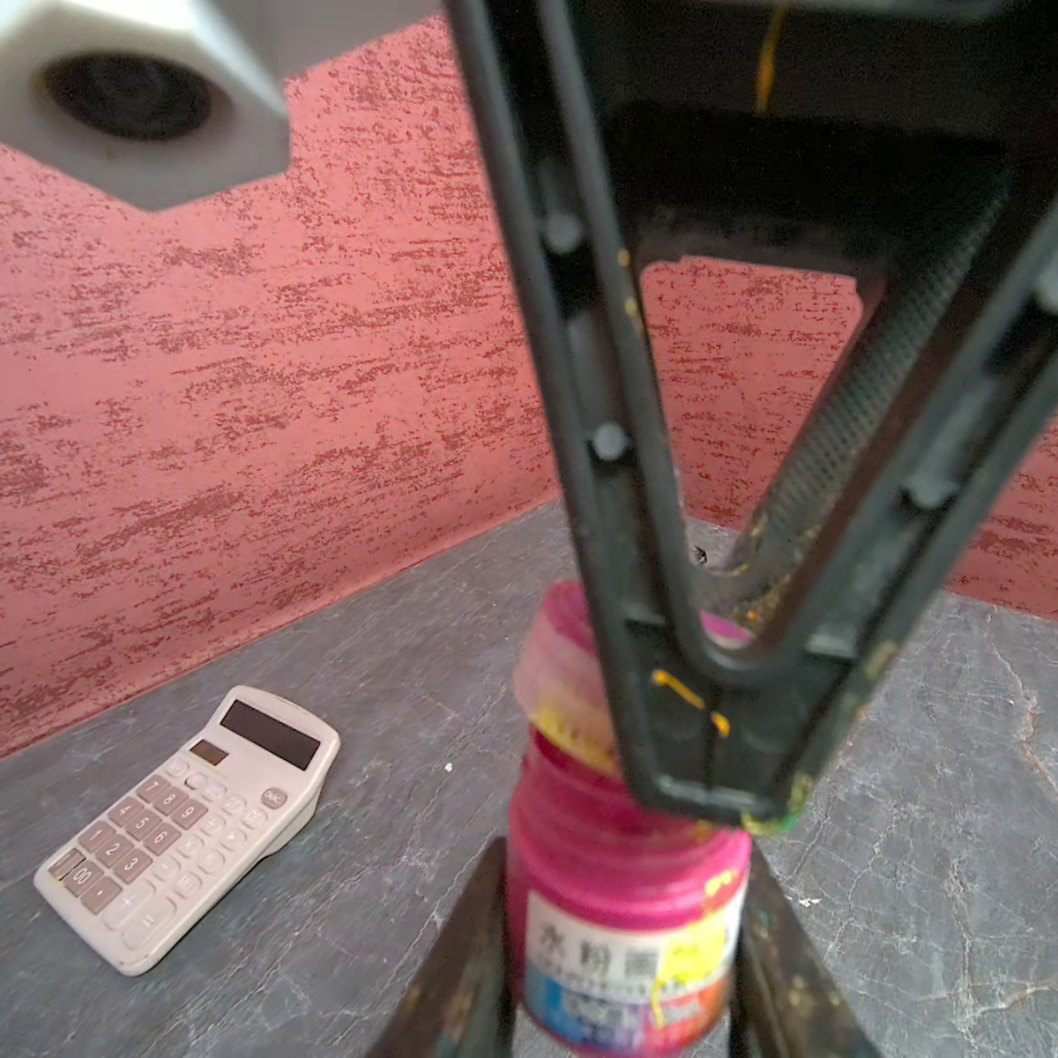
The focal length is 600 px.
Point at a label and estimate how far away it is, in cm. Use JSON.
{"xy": [620, 989], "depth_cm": 6.5}
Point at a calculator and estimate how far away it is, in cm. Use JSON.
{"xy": [150, 865], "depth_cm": 34.6}
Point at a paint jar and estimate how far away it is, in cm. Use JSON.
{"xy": [626, 883], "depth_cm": 6.4}
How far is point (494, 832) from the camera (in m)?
0.376
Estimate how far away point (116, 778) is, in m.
0.427
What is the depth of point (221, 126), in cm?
8.6
